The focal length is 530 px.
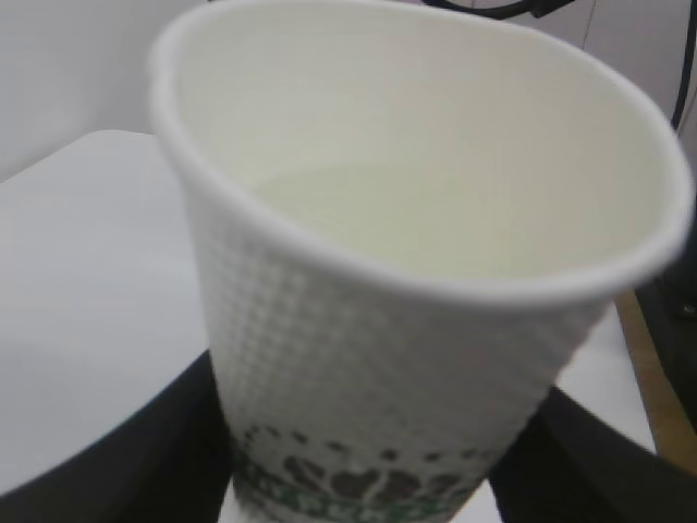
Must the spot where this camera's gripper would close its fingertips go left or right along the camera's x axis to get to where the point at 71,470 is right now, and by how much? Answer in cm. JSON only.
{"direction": "left", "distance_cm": 4.0}

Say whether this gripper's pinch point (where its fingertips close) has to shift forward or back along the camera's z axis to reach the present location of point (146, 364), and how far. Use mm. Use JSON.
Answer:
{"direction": "forward", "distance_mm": 222}

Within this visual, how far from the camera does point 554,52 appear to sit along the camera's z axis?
0.10 m

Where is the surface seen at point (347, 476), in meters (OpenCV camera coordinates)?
(0.000, 0.034, 0.078)

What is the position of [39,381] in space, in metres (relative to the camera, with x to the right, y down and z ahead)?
(-0.188, 0.084, 0.328)

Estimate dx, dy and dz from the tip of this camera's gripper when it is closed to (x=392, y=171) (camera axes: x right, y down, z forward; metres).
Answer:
(0.008, -0.049, 0.004)

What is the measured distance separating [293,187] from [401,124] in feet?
0.09

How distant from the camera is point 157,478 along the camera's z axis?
7.5cm

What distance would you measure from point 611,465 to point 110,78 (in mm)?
673

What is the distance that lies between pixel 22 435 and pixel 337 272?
319mm

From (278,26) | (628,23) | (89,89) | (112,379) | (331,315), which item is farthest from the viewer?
(628,23)

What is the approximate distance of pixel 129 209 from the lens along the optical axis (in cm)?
49.7

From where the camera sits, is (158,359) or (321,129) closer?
(321,129)

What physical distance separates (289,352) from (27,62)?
0.59 m

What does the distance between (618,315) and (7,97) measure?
0.58 m

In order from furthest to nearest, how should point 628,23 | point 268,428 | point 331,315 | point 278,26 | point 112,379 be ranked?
1. point 628,23
2. point 112,379
3. point 278,26
4. point 268,428
5. point 331,315

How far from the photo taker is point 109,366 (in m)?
0.34

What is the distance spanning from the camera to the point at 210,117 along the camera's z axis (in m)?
0.10

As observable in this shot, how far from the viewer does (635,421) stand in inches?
12.77

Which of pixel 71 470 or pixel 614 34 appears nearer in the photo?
pixel 71 470

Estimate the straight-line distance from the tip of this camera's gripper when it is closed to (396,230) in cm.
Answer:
3.7

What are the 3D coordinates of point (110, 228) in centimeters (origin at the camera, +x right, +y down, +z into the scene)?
(-20.8, -1.3, 47.1)

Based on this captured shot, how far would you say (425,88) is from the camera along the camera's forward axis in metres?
0.12

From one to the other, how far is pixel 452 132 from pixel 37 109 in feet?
1.88

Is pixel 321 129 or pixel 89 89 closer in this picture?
pixel 321 129

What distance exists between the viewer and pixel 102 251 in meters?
0.44

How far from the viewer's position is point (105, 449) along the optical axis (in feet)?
0.26
